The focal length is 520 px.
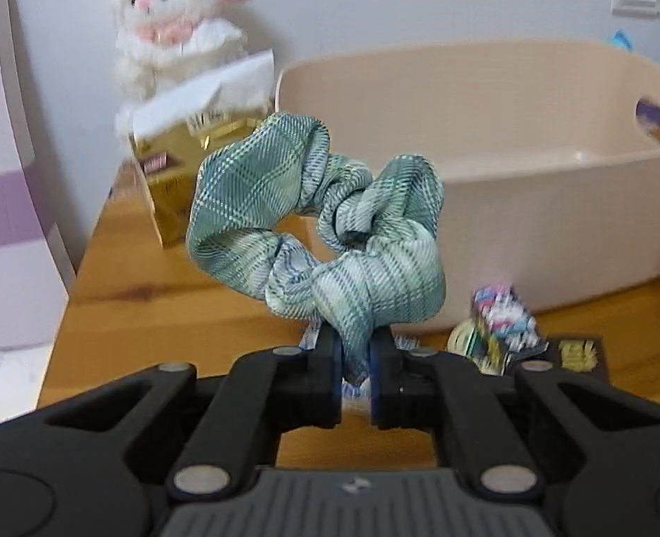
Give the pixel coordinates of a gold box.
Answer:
(188, 172)

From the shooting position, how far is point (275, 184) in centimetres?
14.3

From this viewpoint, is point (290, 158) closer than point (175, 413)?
No

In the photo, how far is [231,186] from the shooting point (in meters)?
0.138

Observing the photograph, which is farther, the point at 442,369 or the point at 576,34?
the point at 576,34

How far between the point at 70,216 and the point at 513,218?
65.1 centimetres

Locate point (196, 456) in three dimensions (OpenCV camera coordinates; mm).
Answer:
(-19, 27, 70)

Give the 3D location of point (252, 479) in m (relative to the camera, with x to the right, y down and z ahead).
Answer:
(-0.011, 0.029, 0.066)

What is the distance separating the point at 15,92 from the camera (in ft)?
1.696

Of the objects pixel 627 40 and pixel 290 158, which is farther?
pixel 627 40

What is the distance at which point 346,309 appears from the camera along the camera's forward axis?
0.137 m

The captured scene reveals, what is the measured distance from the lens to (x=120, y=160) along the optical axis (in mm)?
656

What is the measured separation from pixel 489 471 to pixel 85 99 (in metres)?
0.675

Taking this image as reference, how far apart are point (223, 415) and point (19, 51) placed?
2.173 ft

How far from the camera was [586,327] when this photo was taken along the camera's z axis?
0.309m

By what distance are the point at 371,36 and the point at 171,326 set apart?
447 millimetres

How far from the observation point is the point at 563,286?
0.983 ft

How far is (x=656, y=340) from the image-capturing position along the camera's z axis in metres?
0.292

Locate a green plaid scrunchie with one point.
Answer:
(317, 222)

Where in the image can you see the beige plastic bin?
(531, 193)
